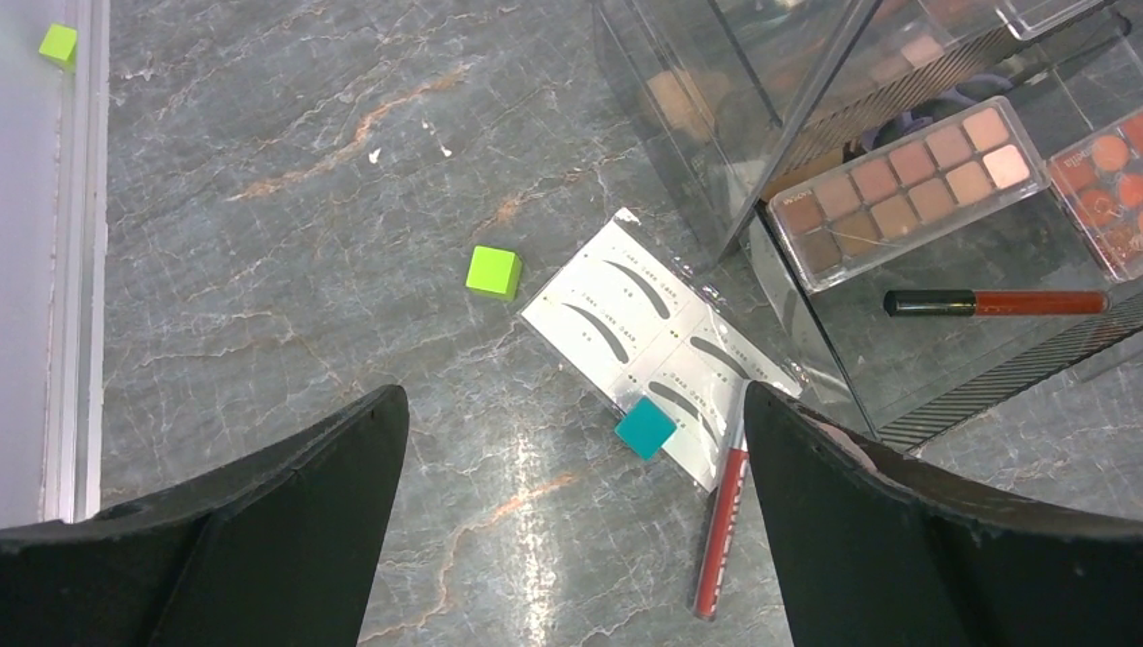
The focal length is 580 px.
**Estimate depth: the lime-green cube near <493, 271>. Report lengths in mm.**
It's 334 mm away.

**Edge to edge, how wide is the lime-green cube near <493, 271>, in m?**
It measures about 0.030 m.

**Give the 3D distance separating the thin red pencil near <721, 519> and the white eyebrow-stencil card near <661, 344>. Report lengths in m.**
Somewhere around 0.103 m.

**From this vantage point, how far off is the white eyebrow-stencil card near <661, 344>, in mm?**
I'd say 344 mm.

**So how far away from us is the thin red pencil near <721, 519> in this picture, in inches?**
Roughly 12.4 in from the viewpoint.

